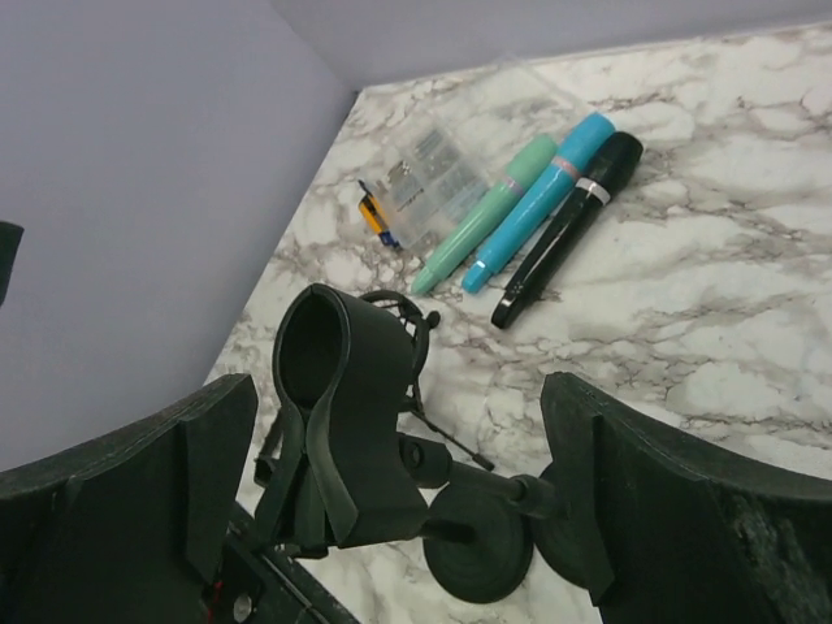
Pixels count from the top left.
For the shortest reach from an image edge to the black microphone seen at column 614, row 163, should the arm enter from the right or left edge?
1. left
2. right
2. right
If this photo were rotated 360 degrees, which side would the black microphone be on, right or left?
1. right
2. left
1. right
